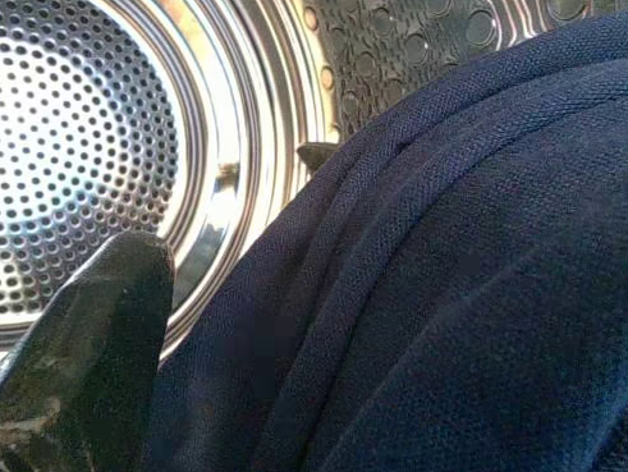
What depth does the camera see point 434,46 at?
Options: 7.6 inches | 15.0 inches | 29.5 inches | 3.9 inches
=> 15.0 inches
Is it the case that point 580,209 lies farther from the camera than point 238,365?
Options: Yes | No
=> No
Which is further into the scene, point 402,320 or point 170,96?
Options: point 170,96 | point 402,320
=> point 170,96
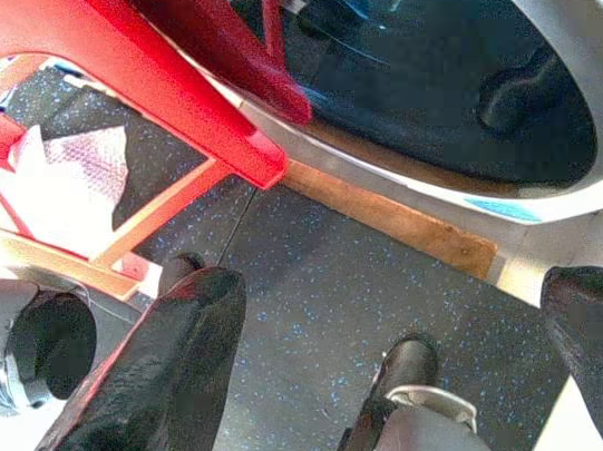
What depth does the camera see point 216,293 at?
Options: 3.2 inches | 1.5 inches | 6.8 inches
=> 3.2 inches
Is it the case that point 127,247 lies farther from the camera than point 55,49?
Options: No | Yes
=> Yes
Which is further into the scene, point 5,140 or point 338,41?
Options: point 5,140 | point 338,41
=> point 5,140
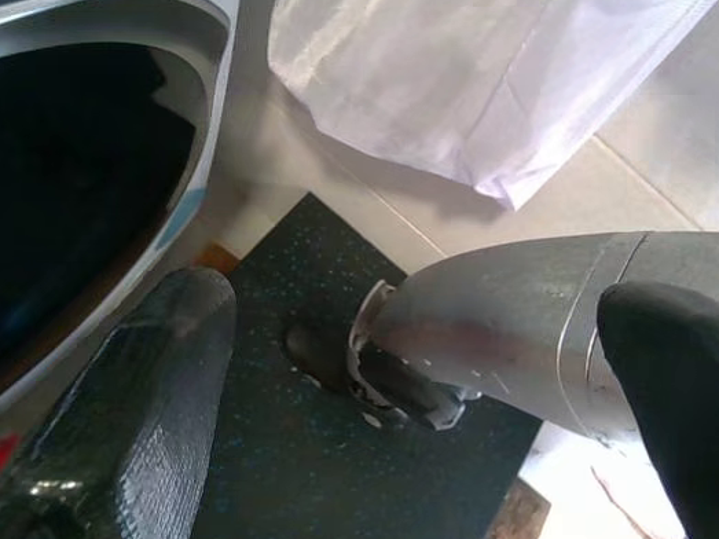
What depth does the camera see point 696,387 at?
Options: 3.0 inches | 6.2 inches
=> 3.0 inches
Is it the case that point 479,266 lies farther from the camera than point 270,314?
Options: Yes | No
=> No
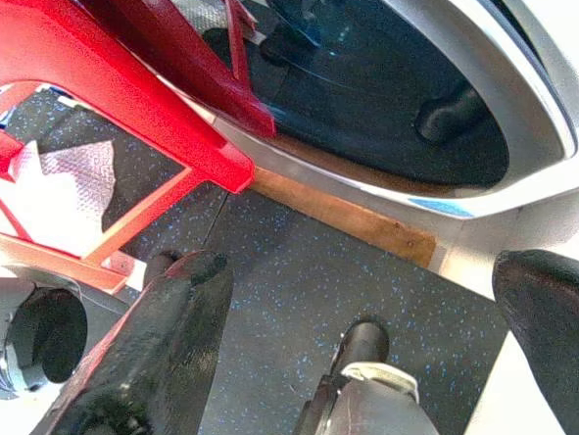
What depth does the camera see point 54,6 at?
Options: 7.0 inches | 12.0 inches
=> 12.0 inches
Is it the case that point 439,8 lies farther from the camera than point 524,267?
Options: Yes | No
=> Yes
